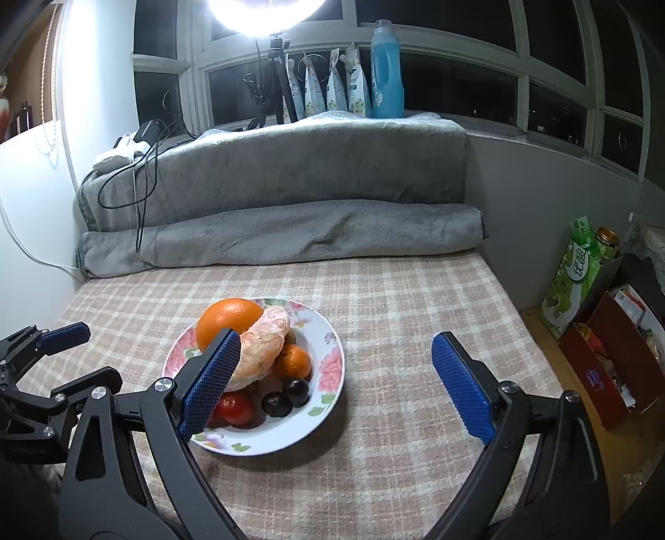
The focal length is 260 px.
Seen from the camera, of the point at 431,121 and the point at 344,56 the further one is the point at 344,56.
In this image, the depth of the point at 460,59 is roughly 78.1 cm.
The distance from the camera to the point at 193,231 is 37.9 cm.
